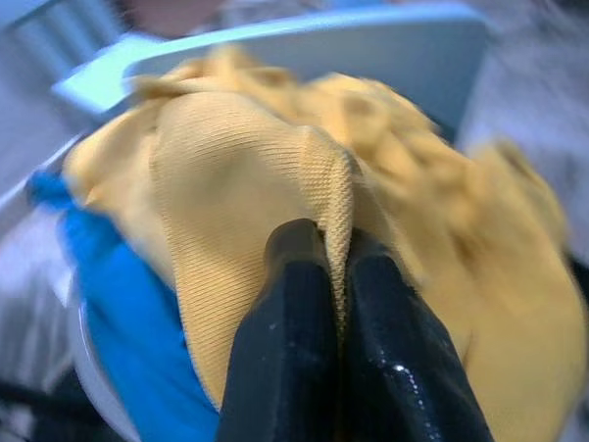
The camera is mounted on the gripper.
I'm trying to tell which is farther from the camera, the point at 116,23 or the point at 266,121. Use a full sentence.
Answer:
Of the two, the point at 116,23 and the point at 266,121, the farther is the point at 116,23.
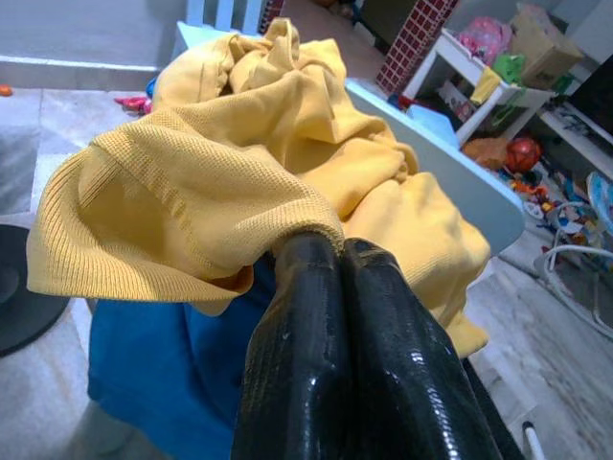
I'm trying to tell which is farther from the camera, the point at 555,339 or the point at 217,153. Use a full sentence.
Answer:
Of the two, the point at 555,339 and the point at 217,153, the farther is the point at 555,339.
